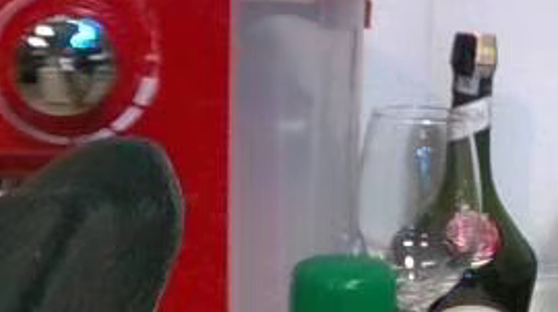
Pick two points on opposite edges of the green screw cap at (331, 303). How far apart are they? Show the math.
Real size: about 2.9 cm
Edge pixels: (290, 303), (395, 303)
Size in the image = 395 - 290 = 105 px
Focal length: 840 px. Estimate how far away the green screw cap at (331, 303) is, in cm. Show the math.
Distance from the camera = focal length * real size / size in the image = 840 * 2.9 / 105 = 23.2 cm
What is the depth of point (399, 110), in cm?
56.1
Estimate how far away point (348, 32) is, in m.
0.45
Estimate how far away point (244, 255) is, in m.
0.40
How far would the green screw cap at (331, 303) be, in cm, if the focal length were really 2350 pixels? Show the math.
Distance from the camera = focal length * real size / size in the image = 2350 * 2.9 / 105 = 64.9 cm
